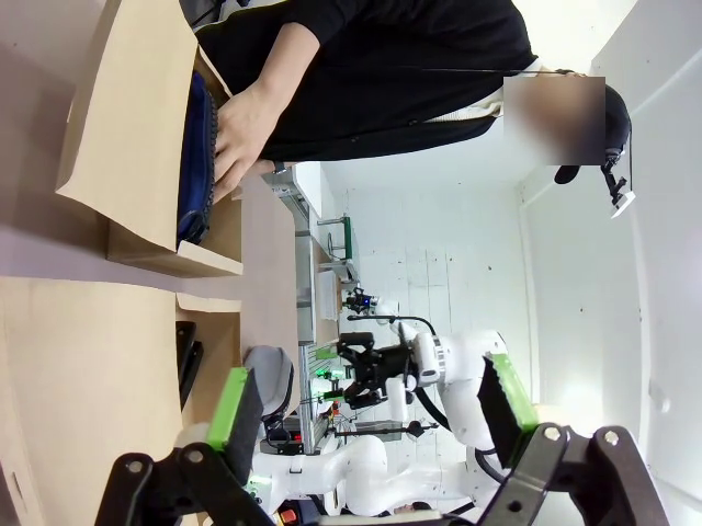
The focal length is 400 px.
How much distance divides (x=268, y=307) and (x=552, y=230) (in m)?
2.799

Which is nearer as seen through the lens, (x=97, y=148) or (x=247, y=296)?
(x=97, y=148)

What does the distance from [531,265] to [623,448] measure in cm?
373.2

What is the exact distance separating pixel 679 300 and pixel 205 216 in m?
2.075

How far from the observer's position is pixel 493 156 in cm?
319.9

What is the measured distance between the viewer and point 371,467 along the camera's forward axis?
36.32 inches

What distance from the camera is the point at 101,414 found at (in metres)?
0.218

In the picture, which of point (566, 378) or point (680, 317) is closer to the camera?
point (680, 317)

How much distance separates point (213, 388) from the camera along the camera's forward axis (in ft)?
1.670

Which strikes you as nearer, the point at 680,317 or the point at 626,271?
the point at 680,317

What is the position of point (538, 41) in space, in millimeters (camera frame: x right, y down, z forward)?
(1136, -1385, 1951)

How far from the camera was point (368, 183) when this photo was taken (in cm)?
382.3

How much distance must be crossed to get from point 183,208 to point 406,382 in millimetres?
435

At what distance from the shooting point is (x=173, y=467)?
0.091 meters

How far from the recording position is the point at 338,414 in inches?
107.74

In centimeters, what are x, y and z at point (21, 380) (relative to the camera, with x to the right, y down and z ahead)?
(-18.2, 6.2, 15.9)

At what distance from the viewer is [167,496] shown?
8.4cm

